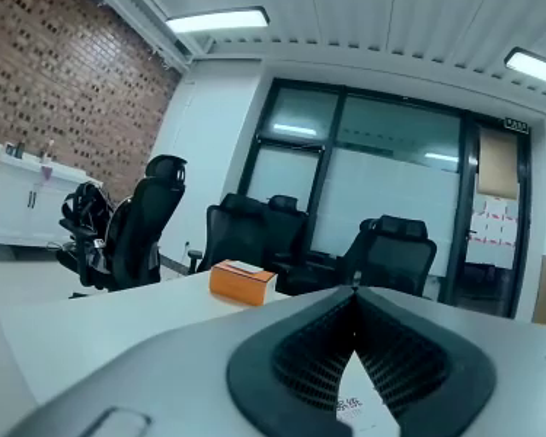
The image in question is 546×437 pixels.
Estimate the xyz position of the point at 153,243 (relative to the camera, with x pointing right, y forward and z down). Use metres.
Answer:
(-0.713, 1.344, 0.161)

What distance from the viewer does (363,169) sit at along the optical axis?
223.2 centimetres

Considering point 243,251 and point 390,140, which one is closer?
point 243,251

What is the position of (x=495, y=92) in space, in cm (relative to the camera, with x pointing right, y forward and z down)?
(227.1, 126.0, -132.0)

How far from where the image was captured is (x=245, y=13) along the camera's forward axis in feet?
4.728

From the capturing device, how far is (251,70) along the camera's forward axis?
2.453m

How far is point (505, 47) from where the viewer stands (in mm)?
845

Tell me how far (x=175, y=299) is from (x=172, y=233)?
2.421 meters

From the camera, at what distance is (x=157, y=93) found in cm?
269.6

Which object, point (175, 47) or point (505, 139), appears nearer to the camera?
point (505, 139)

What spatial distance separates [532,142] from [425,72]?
1701mm

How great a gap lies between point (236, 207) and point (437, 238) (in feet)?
6.688

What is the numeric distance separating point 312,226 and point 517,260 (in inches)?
97.48

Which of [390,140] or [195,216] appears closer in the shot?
[390,140]

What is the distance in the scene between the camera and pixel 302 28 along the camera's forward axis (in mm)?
1862

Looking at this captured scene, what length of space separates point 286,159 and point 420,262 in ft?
6.120

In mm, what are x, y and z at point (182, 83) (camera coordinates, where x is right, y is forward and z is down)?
(-1399, 2865, -1817)

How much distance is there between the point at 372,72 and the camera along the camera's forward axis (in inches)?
73.05

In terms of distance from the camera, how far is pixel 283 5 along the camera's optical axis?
5.307 feet

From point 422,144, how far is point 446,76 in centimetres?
83.4

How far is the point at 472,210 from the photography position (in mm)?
1730
